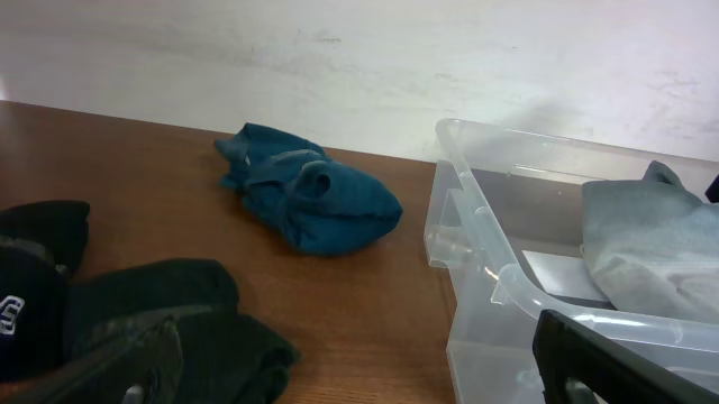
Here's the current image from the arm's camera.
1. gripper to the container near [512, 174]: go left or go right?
right
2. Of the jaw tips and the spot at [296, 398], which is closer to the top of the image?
the jaw tips
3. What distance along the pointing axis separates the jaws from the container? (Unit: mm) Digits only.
319
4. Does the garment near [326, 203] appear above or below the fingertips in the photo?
above
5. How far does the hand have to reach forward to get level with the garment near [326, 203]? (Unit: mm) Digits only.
250
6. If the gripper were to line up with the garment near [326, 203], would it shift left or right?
left
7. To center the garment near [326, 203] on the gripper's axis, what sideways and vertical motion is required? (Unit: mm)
left by 34 / down by 86
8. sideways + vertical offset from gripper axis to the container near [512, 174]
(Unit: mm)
right by 173 / down by 82
